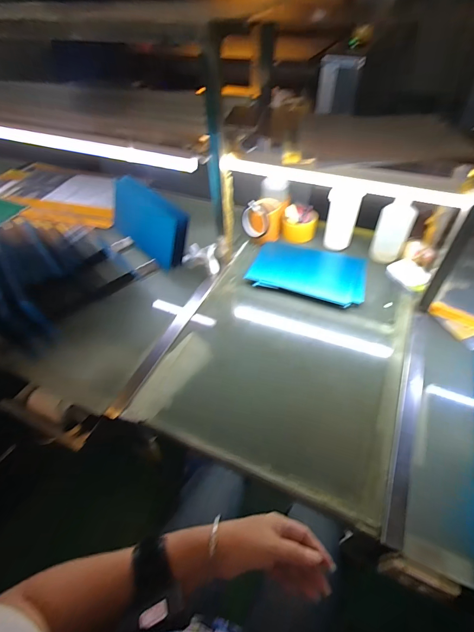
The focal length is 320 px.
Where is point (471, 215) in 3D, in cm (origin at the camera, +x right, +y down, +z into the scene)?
(41.7, -17.8, 57.3)

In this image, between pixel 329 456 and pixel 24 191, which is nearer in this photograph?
pixel 329 456

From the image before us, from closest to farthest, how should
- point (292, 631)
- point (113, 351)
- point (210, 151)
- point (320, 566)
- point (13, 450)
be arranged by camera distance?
1. point (320, 566)
2. point (292, 631)
3. point (210, 151)
4. point (113, 351)
5. point (13, 450)

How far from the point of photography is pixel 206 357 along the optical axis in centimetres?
68.3

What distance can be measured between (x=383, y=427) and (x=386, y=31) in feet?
6.35

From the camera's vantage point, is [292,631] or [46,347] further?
[46,347]

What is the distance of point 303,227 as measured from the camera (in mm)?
935

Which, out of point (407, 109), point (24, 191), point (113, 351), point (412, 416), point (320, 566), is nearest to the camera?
point (320, 566)

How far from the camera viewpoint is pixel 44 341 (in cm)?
69.3

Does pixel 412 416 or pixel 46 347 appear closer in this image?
pixel 412 416

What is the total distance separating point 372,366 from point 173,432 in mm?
417

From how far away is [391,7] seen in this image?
1.52 m

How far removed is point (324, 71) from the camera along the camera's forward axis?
4.434 ft

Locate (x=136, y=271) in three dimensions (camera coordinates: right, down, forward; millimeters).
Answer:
(-253, -111, 812)

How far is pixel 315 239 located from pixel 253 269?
0.755 feet

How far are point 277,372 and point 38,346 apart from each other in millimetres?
509

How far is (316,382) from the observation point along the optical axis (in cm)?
64.6

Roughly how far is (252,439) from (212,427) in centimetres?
7.8

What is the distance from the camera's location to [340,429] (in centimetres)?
58.5

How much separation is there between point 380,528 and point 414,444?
0.515ft

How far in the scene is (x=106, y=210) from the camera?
99.8 cm

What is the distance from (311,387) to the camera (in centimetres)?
63.9

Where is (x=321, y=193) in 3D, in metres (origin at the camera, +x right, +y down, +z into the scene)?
(0.228, -0.331, 0.868)
